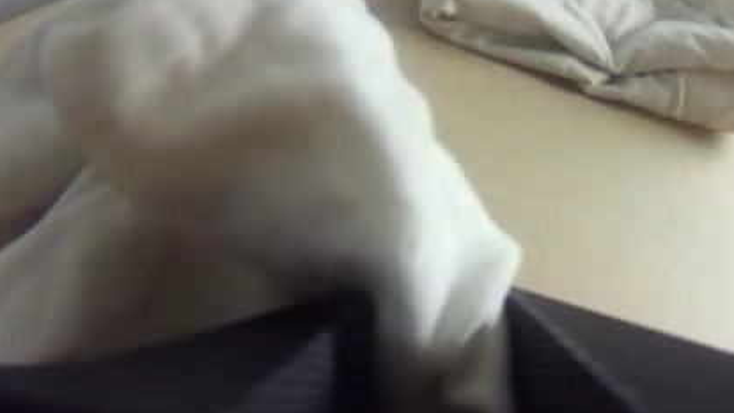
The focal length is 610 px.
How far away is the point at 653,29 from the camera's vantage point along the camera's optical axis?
1.194ft

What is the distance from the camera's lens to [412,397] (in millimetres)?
100

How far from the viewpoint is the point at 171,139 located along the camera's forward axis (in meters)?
0.100

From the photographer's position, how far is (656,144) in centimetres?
35.0

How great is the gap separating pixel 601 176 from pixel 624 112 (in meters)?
0.074

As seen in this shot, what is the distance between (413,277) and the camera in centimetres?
9.8

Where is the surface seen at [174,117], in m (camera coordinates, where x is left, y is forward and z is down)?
(0.033, 0.101, -0.015)

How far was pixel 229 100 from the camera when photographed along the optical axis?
101 millimetres

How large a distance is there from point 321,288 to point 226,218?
0.020 m

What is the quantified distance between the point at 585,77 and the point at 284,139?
0.967 ft

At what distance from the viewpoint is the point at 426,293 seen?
0.322 ft

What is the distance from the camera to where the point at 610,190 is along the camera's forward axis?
12.19 inches

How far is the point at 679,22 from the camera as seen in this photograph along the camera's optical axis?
14.64 inches

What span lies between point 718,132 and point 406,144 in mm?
381

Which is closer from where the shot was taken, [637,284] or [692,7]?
[637,284]

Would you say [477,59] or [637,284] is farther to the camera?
[477,59]

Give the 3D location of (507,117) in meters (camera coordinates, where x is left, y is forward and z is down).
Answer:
(-0.075, 0.316, -0.047)

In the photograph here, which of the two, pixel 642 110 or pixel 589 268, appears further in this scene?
pixel 642 110

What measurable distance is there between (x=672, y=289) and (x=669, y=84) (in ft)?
0.493

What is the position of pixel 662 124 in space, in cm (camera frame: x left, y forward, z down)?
(-19.4, 36.7, -5.1)

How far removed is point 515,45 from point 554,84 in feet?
0.117
